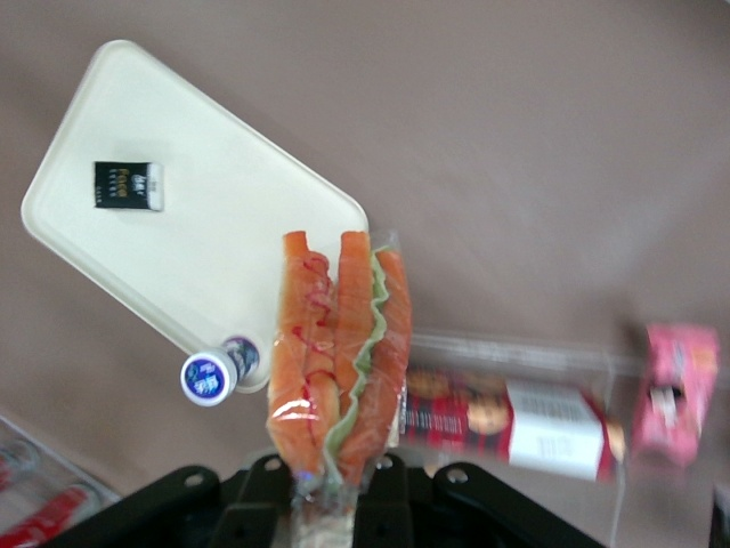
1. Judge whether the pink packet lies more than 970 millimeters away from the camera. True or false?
False
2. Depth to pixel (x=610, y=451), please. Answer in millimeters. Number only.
372
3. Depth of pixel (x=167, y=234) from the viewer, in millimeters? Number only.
525
